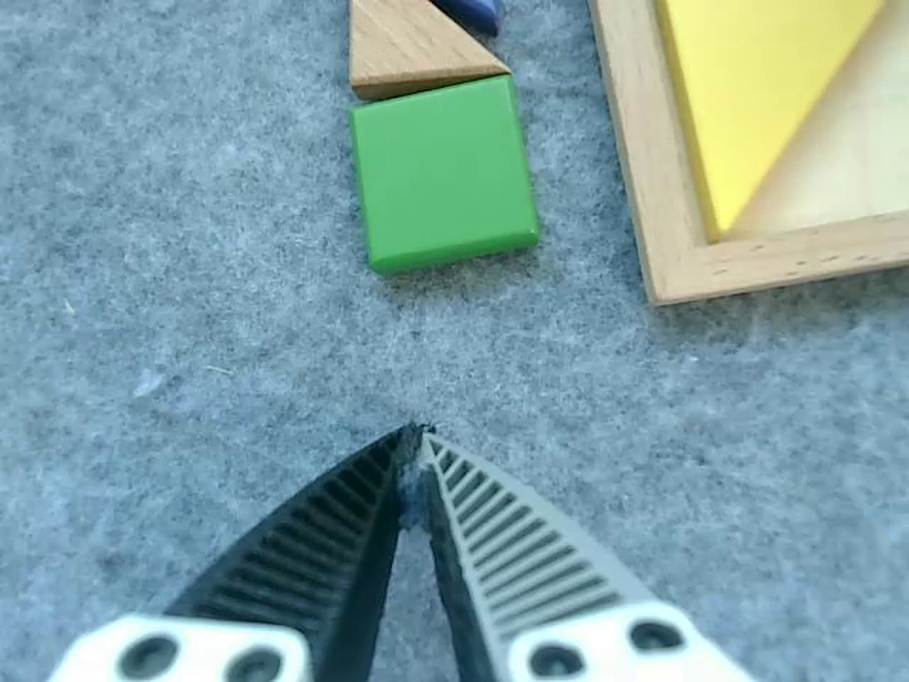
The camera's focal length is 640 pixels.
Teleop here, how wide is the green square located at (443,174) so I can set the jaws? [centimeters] 3.4cm
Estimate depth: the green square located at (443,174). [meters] 0.129m
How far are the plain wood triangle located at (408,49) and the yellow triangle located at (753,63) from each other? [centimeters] 6.7cm
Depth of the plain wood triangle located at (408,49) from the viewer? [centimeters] 13.2cm
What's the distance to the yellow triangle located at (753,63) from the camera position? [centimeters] 12.1cm
